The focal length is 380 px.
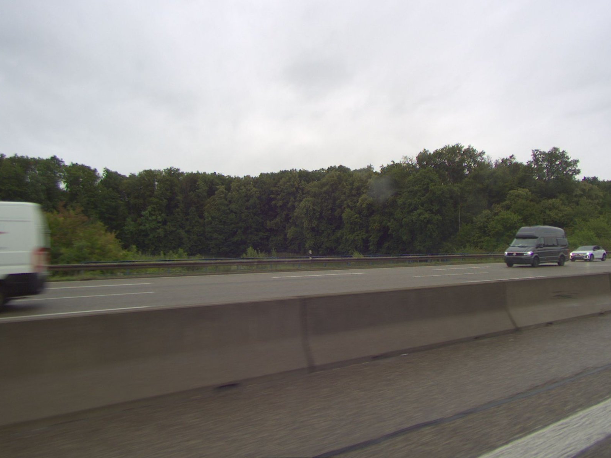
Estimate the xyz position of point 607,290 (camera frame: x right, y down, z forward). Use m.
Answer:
(6.80, 1.34, 8.56)

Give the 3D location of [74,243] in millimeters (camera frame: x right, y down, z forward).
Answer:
(-5594, 340, 9007)

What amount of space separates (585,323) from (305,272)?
47.3 ft

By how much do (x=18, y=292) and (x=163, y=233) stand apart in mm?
3357

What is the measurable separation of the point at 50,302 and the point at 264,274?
1051cm

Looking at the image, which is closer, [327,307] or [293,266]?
[327,307]

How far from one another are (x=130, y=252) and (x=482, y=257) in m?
33.7

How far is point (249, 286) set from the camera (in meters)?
12.6

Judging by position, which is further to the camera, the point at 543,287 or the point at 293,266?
the point at 293,266

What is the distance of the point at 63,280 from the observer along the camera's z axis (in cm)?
886

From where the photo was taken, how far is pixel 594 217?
2808 inches

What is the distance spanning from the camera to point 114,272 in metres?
9.61

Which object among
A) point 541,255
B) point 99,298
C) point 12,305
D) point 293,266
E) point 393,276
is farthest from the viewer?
point 541,255

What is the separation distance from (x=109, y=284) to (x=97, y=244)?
1009 mm

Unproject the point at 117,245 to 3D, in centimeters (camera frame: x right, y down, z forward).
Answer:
(-479, 42, 951)

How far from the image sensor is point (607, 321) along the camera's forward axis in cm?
683

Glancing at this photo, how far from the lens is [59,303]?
8924mm

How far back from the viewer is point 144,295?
33.8 feet

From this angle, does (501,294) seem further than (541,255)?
No

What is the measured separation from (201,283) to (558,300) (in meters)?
10.8

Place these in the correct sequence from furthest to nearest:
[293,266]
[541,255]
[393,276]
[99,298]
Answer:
[541,255] → [293,266] → [393,276] → [99,298]

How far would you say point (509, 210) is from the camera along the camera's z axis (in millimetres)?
78357

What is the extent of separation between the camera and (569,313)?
7.34 metres
